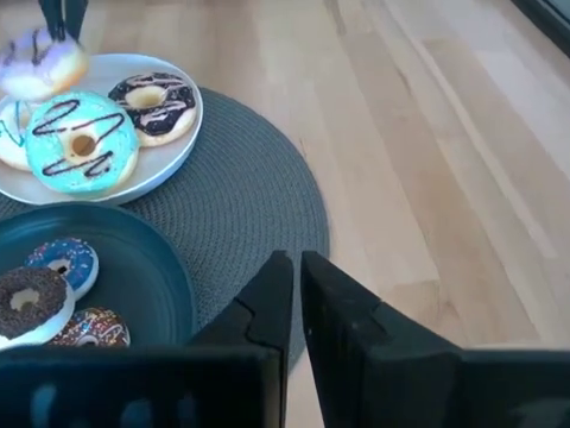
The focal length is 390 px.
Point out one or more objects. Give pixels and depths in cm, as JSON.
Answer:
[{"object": "black plate", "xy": [158, 297], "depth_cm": 25.1}, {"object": "brown-topped donut", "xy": [23, 303], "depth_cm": 20.8}]

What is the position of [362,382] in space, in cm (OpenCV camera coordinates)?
(1.3, 2.7, 6.4)

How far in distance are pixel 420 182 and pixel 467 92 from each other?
5.52 inches

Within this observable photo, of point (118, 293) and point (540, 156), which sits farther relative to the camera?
point (540, 156)

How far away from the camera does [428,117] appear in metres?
0.384

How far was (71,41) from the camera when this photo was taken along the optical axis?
11.82 inches

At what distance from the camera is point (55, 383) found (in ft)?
0.108

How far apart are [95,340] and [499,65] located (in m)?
0.470

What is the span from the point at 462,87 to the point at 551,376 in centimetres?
43.3

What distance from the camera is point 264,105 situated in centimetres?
38.7

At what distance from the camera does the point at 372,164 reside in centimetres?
34.6

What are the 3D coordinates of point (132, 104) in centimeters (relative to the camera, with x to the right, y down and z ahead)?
(-13.4, -9.6, 32.9)

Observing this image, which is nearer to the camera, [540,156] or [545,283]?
[545,283]

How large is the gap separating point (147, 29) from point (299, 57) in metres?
0.196

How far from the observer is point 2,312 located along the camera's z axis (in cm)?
20.2

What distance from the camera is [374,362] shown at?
5.9cm

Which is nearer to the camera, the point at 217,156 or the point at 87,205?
the point at 87,205

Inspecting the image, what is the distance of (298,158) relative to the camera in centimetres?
34.5
